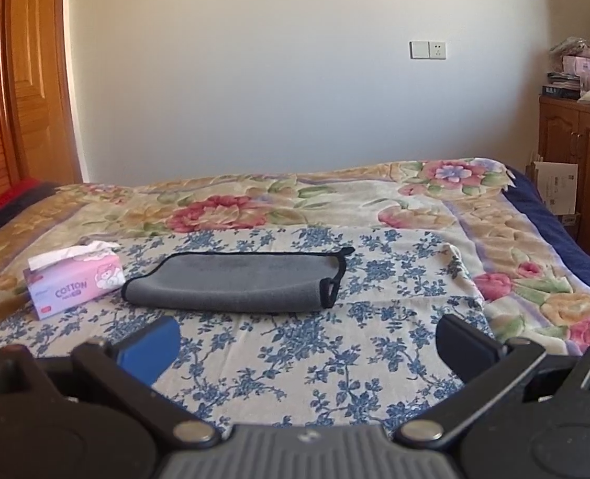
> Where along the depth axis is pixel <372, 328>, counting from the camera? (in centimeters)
approximately 43.7 centimeters
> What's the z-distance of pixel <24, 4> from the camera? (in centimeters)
approximately 138.3 centimeters
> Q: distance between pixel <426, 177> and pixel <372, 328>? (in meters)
approximately 0.717 meters
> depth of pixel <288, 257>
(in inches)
approximately 24.6 inches
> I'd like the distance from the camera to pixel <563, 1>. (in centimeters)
approximately 134.1 centimeters
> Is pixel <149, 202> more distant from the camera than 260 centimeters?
no
